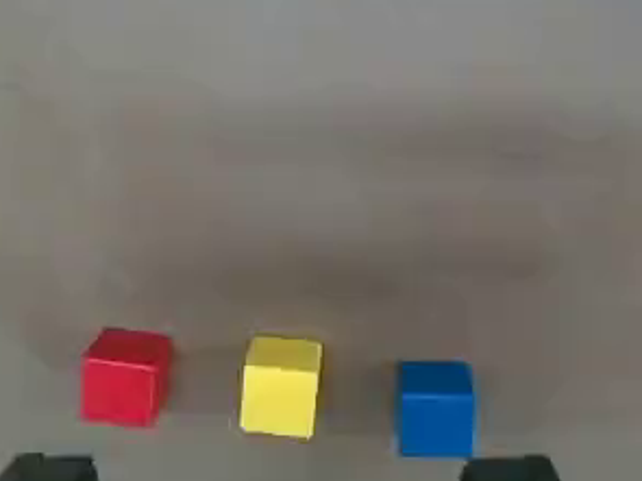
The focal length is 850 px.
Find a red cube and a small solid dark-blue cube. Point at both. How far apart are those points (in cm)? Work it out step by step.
Red cube: pixel (127, 364), depth ≈ 55.3 cm
Small solid dark-blue cube: pixel (436, 386), depth ≈ 56.8 cm
Gap in the image plane ≈ 20.5 cm
Depth gap = 56.8 - 55.3 = 1.5 cm
Total distance = √(gap in the image plane² + depth gap²) = √(20.5² + 1.5²) = 20.6 cm
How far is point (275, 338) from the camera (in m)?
0.60
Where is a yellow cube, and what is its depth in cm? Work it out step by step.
Location: (281, 364)
Opposite edges: (275, 435), (285, 339)
Apparent size = √((285 - 275)² + (435 - 339)²) = 97 px
True size ≈ 6.5 cm
Depth = focal length · true size / apparent size = 850 · 6.5 / 97 = 57.0 cm
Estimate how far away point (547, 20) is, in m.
0.53
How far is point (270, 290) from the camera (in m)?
0.59
